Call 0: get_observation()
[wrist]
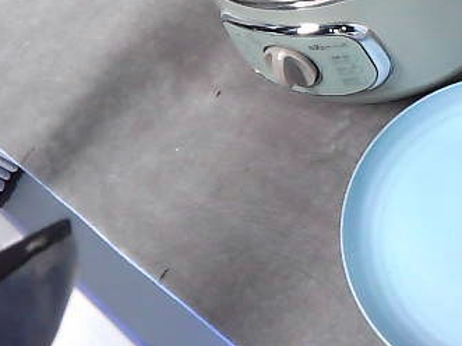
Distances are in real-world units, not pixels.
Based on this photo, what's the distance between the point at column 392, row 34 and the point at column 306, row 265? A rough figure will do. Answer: 171 millimetres.
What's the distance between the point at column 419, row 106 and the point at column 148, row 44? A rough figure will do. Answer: 302 millimetres.
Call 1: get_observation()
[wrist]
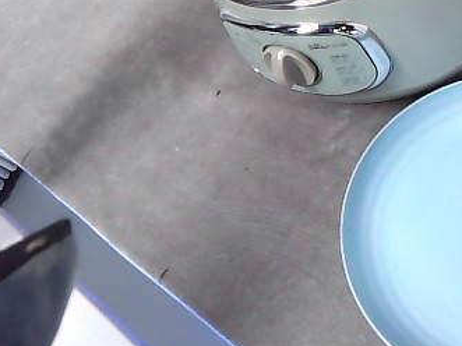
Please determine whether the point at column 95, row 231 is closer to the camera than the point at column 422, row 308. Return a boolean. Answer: False
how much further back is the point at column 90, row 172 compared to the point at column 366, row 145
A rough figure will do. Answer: 130 millimetres.
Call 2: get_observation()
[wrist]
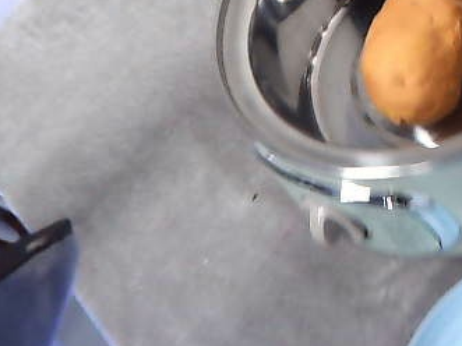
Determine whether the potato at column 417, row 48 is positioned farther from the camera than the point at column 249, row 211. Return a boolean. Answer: False
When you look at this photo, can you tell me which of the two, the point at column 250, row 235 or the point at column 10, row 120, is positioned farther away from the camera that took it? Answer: The point at column 10, row 120.
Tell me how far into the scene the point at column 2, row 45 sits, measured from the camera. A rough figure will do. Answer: 773 millimetres.
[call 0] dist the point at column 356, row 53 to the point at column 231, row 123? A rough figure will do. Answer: 172 millimetres.
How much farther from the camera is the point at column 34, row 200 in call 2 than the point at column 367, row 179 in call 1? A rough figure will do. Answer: 196 millimetres.
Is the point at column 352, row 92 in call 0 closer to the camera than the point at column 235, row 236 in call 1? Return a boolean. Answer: True
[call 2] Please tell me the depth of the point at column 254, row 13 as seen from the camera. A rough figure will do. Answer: 387 millimetres.
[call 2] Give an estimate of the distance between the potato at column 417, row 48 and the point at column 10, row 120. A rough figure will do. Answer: 496 millimetres.
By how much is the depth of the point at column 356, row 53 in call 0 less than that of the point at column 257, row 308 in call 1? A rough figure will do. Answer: 69 millimetres.
